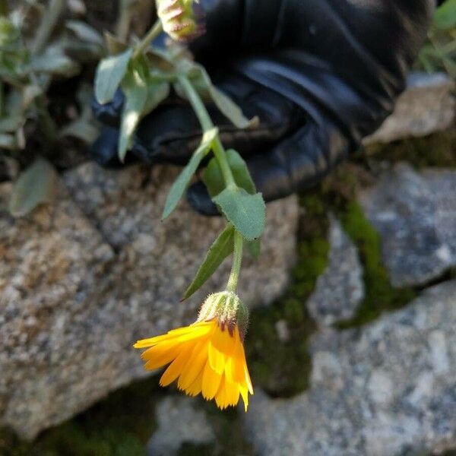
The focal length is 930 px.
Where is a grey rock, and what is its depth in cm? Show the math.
Pixel: (338, 280)
Edge pixels: (331, 324), (340, 223)
Size in the image = √((340 − 331)² + (324 − 223)²) = 101 px
Actual size ≈ 5.2 cm
Depth = focal length × actual size ÷ size in the image = 930 × 5.2 ÷ 101 = 47.9 cm
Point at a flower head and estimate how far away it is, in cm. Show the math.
Pixel: (204, 356)
Edge pixels: (139, 340), (247, 369)
Size in the image = √((247 − 139)² + (369 − 340)²) = 112 px
Actual size ≈ 3.8 cm
Depth = focal length × actual size ÷ size in the image = 930 × 3.8 ÷ 112 = 31.6 cm
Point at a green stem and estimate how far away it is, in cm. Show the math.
Pixel: (207, 128)
Edge pixels: (183, 76), (234, 185)
Size in the image = √((234 − 183)² + (185 − 76)²) = 120 px
Actual size ≈ 4.9 cm
Depth = focal length × actual size ÷ size in the image = 930 × 4.9 ÷ 120 = 38.0 cm
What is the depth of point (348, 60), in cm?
42.3
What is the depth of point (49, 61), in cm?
41.9
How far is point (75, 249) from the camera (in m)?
0.408
